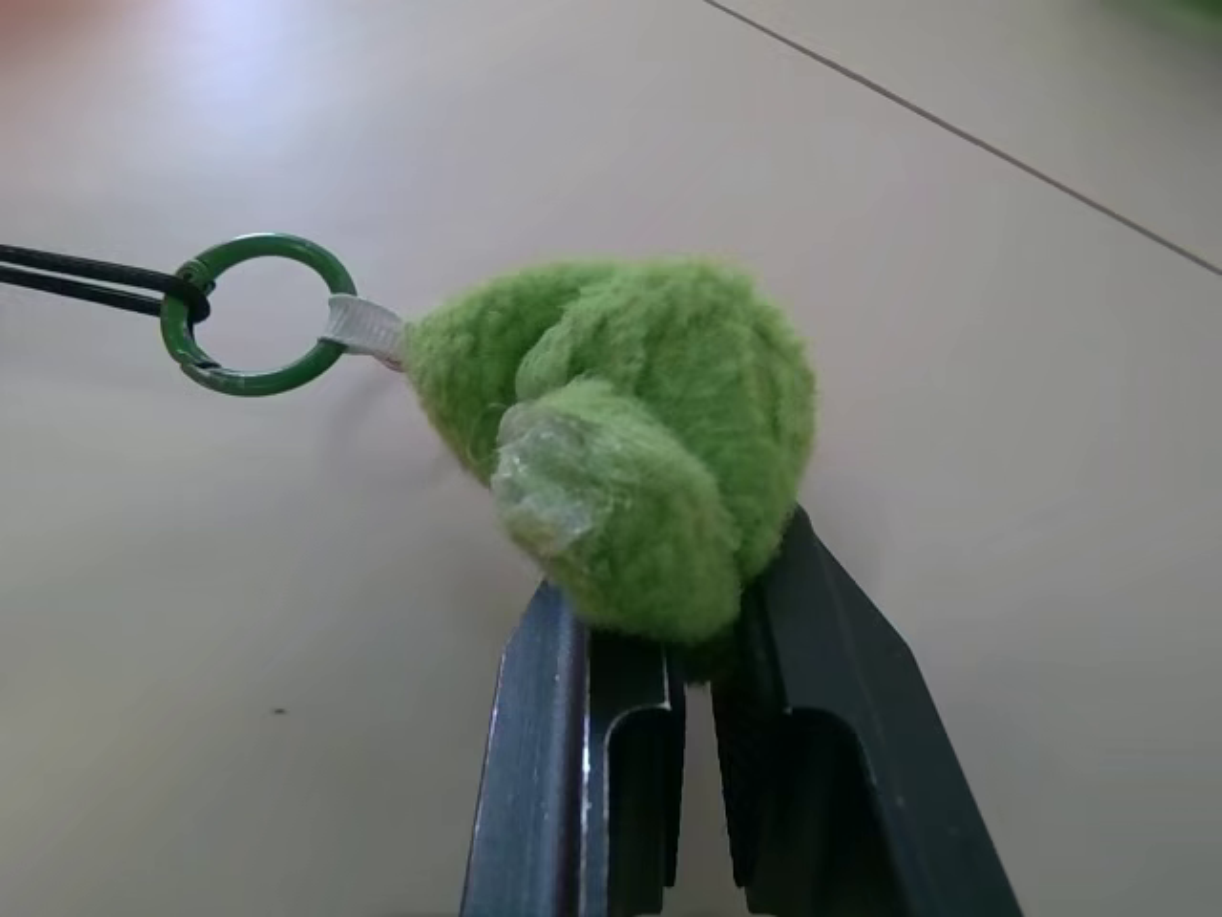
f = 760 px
<question>width of the green fuzzy pompom? Don't use digits.</question>
<answer>three centimetres</answer>
